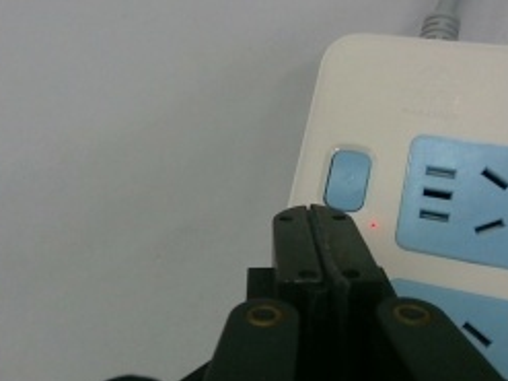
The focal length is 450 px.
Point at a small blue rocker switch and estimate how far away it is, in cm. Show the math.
Pixel: (348, 180)
Edges: (327, 176), (367, 183)
Size in the image = √((367 − 327)² + (183 − 176)²) = 41 px
True size ≈ 1.2 cm
Depth = focal length × true size ÷ size in the image = 450 × 1.2 ÷ 41 = 13.2 cm
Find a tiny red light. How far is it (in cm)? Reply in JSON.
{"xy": [375, 223], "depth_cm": 12.5}
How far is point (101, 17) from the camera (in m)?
0.202
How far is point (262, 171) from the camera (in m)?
0.168
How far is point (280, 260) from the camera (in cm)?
8.4
